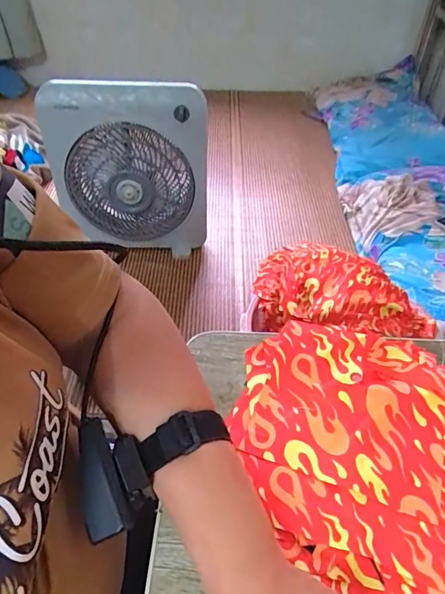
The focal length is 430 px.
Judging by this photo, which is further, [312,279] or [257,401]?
[312,279]

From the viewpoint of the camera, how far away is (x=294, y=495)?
319 mm

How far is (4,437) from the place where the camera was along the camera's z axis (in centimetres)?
20.9

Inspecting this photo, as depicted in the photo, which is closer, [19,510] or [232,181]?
[19,510]

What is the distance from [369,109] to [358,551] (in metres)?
1.495

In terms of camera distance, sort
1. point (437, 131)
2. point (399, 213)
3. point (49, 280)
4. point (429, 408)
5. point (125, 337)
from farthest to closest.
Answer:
1. point (437, 131)
2. point (399, 213)
3. point (429, 408)
4. point (125, 337)
5. point (49, 280)

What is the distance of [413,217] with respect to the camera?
1047 millimetres

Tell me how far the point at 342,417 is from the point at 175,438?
0.494 ft

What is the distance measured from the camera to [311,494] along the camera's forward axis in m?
0.319

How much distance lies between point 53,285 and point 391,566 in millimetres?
287

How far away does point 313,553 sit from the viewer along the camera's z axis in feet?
0.969

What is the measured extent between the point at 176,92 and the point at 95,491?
28.15 inches

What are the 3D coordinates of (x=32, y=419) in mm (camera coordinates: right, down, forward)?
(-100, 64, 226)

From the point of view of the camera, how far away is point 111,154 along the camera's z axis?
2.829ft

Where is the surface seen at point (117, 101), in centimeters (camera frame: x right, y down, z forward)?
(-20.1, -37.5, 82.4)

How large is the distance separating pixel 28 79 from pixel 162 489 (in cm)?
182.3

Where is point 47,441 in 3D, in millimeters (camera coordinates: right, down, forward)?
(-95, 78, 233)

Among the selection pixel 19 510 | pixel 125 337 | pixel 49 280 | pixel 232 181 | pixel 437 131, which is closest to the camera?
pixel 19 510

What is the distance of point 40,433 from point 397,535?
250 mm

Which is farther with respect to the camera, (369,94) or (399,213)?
(369,94)

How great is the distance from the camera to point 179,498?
0.868 ft

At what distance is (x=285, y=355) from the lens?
39.7 centimetres

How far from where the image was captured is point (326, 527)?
0.997ft
